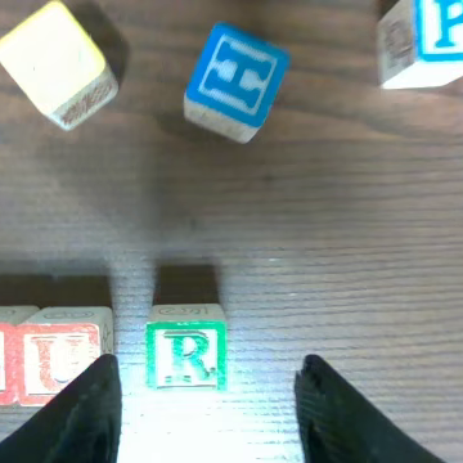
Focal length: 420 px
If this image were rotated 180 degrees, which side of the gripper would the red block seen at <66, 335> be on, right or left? right
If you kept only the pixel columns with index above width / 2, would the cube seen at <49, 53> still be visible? no
